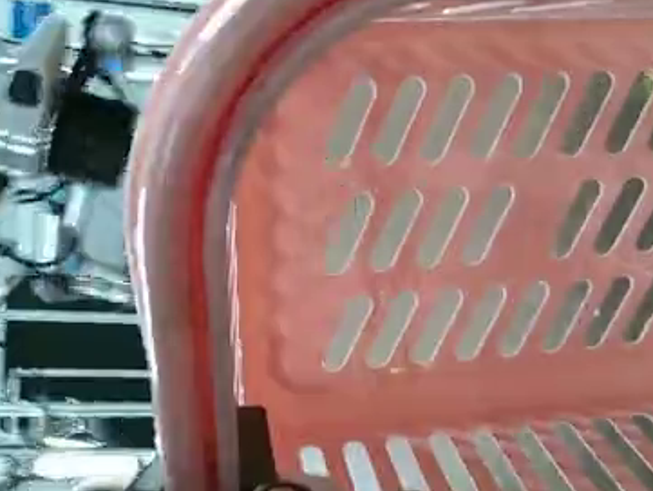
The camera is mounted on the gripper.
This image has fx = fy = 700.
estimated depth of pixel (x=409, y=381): 27.5 cm
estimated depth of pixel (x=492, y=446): 26.2 cm
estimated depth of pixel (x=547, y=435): 26.8 cm
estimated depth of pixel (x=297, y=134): 23.2 cm
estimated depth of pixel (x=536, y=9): 22.4 cm
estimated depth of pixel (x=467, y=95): 23.6 cm
